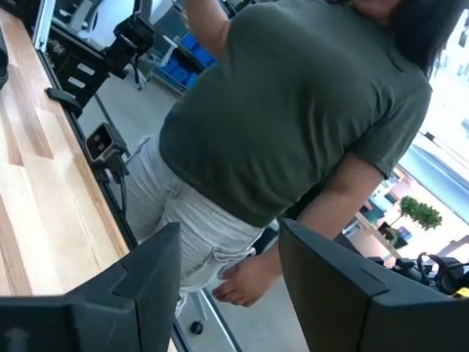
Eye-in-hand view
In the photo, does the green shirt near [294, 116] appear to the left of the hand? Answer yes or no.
No
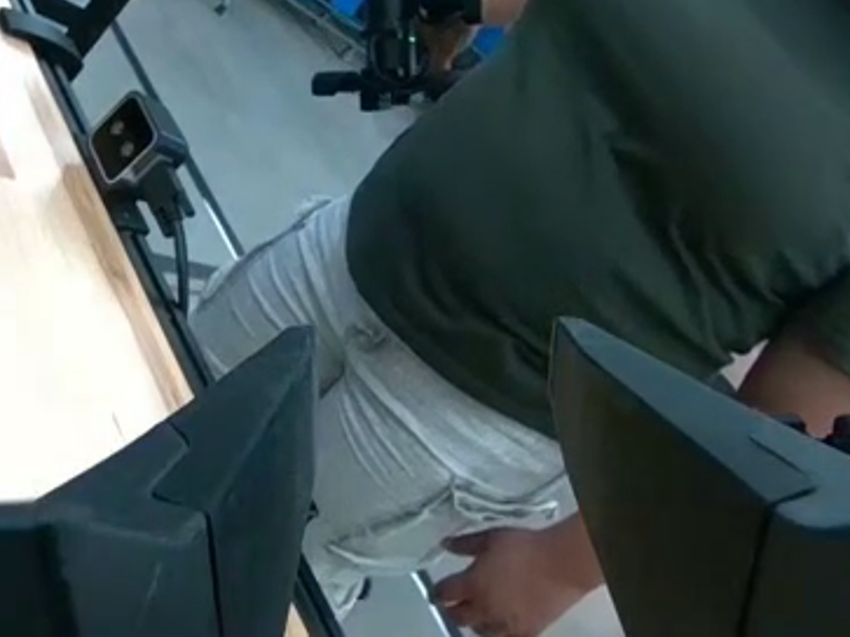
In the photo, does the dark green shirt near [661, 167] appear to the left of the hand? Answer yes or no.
No
